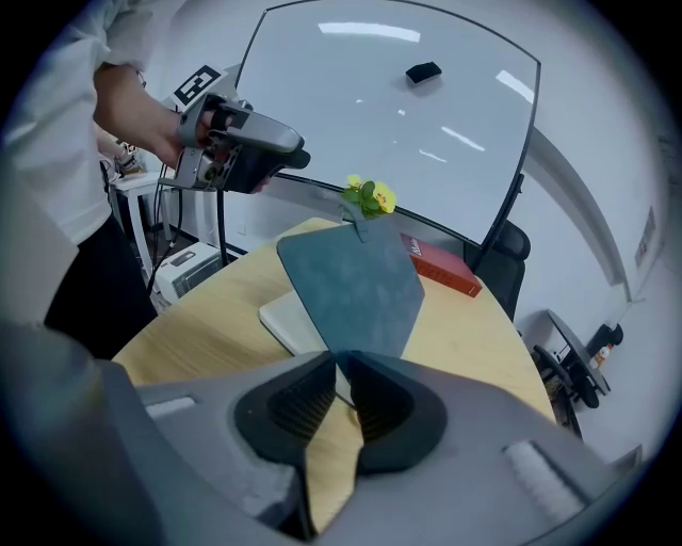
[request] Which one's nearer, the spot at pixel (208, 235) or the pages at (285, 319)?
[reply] The pages at (285, 319)
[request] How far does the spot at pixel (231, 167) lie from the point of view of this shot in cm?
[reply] 17.1 centimetres
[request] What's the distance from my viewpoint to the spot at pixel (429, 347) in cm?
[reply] 18.3 centimetres
